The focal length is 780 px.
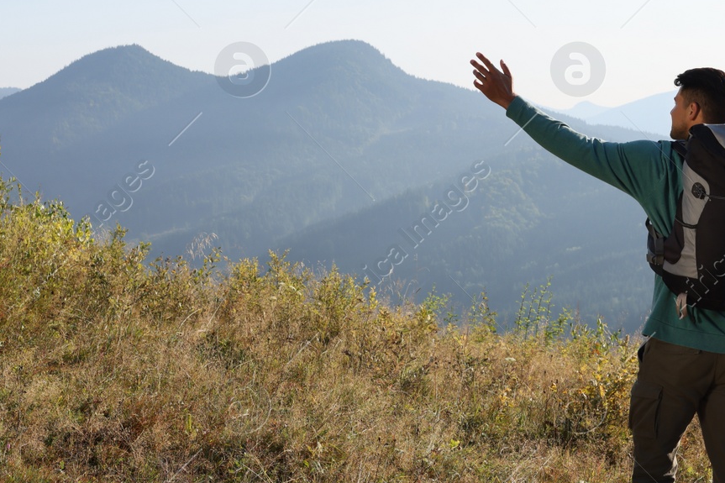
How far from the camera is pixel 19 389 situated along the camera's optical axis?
15.8 ft

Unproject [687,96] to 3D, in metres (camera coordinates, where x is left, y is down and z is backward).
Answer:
(-1.51, -0.67, -3.51)

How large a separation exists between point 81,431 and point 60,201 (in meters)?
6.02

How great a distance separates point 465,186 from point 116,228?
4.19 metres

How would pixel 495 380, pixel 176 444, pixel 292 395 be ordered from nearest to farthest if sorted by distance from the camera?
1. pixel 176 444
2. pixel 292 395
3. pixel 495 380

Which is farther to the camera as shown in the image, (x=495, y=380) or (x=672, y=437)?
(x=495, y=380)

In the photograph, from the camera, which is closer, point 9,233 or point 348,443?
point 348,443

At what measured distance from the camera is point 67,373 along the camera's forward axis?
520cm

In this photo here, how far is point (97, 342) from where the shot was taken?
5.81 metres

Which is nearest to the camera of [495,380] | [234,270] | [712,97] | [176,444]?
[712,97]

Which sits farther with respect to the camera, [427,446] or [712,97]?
[427,446]

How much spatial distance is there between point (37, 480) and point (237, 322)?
3.09 meters

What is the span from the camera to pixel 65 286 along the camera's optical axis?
6.76 m

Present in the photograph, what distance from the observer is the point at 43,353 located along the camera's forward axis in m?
5.51

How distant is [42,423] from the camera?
447 centimetres

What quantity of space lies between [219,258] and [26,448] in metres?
4.34

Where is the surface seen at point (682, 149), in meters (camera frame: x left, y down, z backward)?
(-1.45, -0.42, -3.42)

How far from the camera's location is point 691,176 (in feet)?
10.8

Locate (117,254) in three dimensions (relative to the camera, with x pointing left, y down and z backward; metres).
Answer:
(2.33, 0.12, -7.57)

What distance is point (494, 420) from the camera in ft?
18.8

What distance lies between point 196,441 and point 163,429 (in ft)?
0.67

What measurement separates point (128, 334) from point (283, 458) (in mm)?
2088

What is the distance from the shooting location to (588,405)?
593 cm
